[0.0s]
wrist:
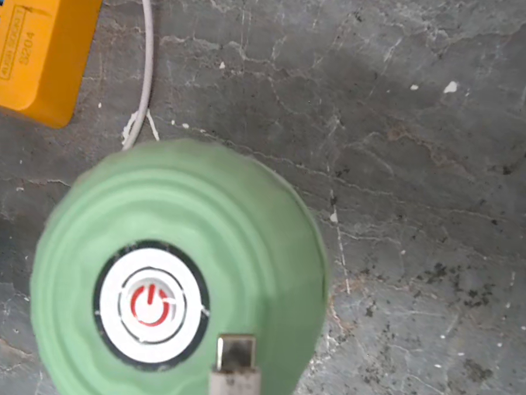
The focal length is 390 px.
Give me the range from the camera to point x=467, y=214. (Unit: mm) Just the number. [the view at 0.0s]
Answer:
192
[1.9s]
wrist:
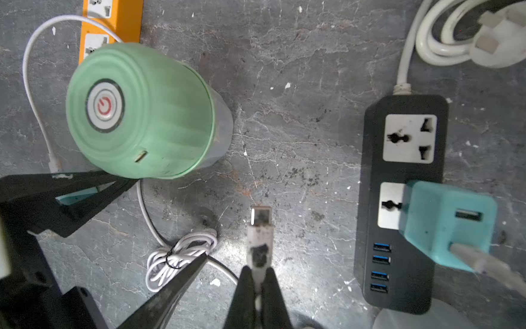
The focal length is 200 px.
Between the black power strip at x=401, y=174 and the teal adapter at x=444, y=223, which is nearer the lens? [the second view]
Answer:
teal adapter
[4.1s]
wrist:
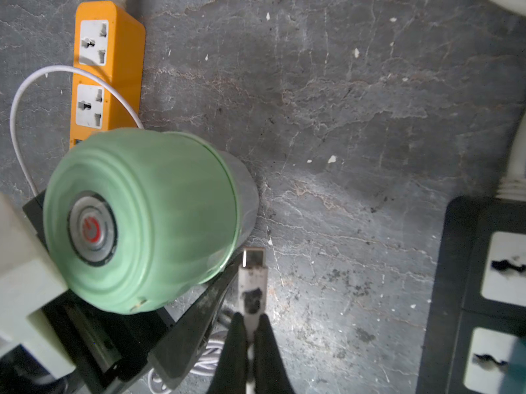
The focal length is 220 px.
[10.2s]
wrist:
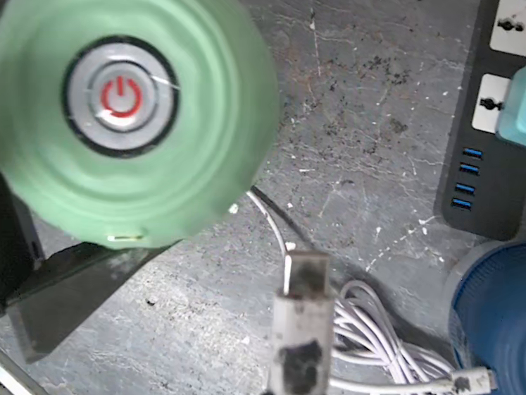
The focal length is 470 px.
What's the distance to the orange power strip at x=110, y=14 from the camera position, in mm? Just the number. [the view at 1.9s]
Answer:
209
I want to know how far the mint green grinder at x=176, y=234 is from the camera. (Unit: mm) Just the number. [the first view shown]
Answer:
100
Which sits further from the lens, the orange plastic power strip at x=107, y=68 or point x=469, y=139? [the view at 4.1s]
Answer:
orange plastic power strip at x=107, y=68
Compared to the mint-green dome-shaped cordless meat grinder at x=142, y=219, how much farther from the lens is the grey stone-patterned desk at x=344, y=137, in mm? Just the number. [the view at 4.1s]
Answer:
75
